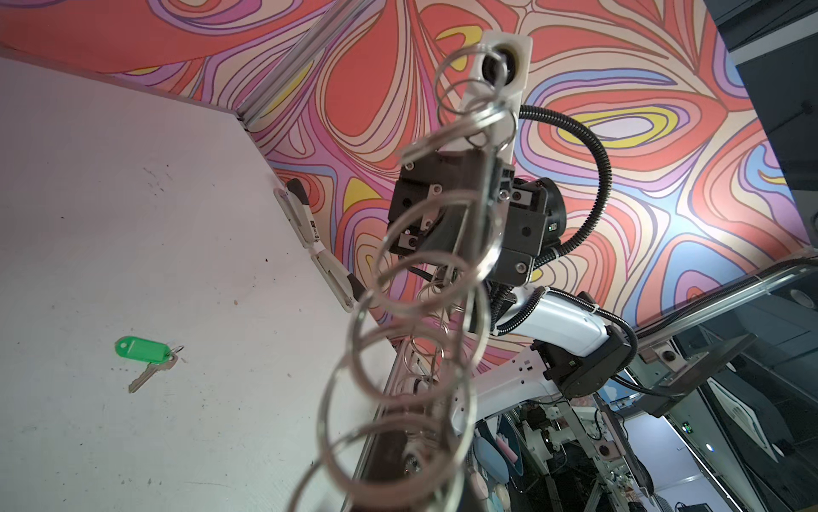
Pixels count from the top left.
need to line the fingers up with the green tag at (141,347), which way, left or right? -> left
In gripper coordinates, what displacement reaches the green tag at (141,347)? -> left 301 mm, down 145 mm and forward 177 mm
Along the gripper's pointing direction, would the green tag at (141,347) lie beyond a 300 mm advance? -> no
